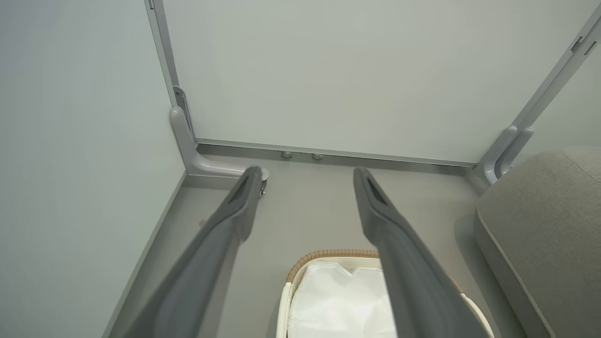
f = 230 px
The camera's distance to the point at (296, 60) comes out to 532 millimetres.
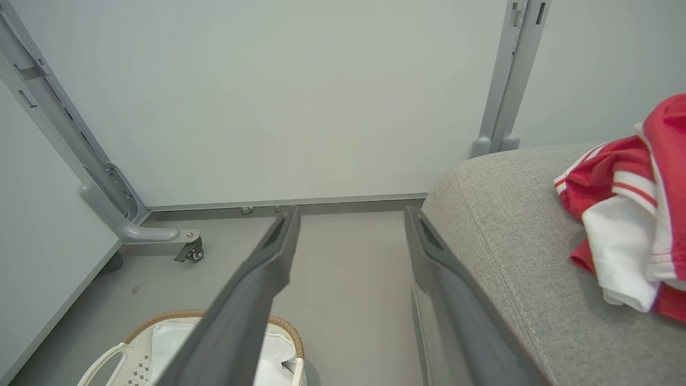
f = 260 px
The camera's distance to the point at (66, 335) comes out to 563 millimetres.
